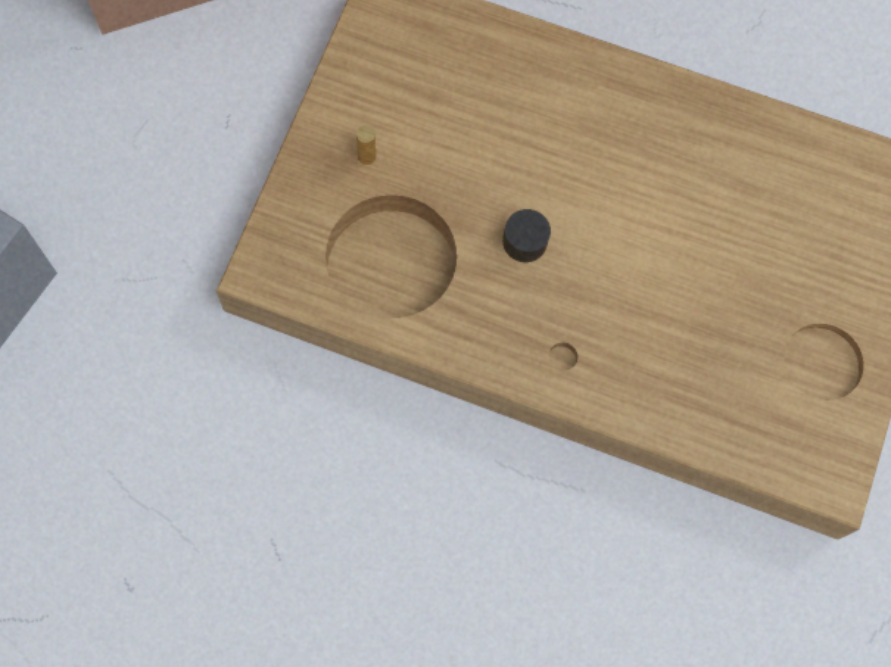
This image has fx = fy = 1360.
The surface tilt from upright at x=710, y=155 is 90°.
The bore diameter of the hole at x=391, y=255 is 1.2 inches.
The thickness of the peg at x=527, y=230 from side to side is 0.4 inches.
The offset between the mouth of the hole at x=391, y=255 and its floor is 0.4 inches.
